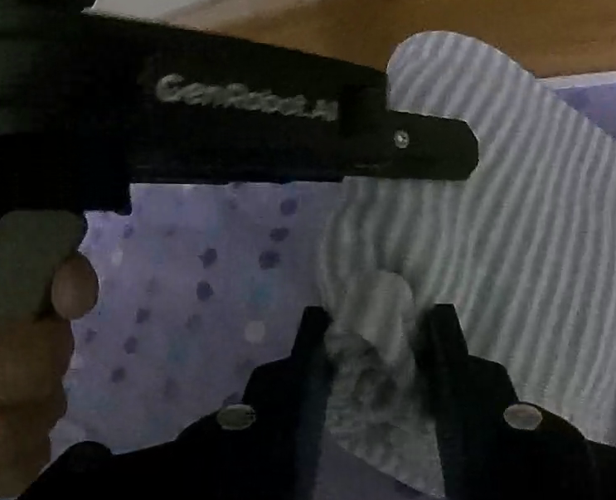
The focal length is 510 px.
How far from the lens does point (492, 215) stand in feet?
0.444

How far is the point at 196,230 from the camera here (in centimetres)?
25.0

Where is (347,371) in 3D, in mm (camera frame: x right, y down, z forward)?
(9, 28, 113)

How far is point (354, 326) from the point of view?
11.3cm

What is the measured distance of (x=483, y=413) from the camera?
0.270ft

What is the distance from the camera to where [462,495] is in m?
0.069

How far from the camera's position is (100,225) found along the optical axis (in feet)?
0.955

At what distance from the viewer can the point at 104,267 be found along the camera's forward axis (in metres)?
0.267

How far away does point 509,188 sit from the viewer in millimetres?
139

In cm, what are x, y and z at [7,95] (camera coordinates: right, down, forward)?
(-4.1, -1.9, 5.8)

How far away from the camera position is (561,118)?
0.154 metres
